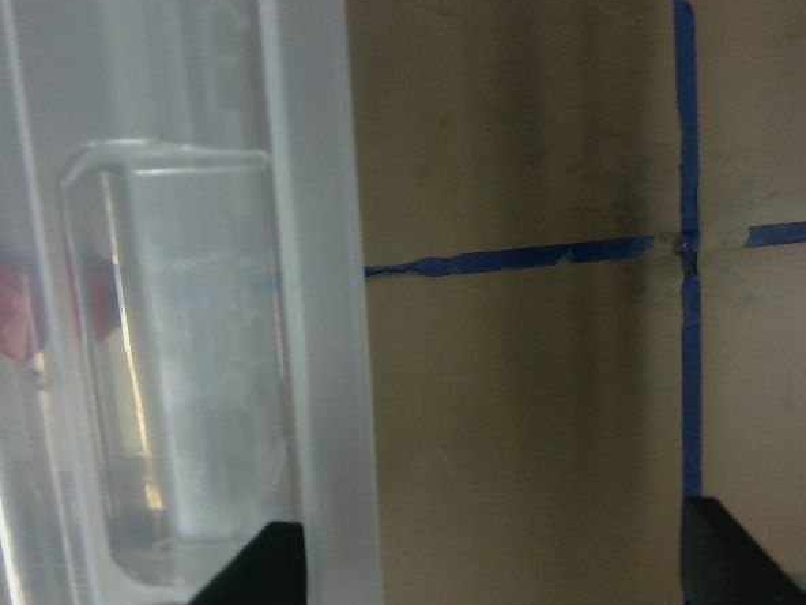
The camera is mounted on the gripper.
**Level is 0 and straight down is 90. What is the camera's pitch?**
78 deg

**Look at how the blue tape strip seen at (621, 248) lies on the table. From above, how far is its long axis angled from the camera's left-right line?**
6 deg

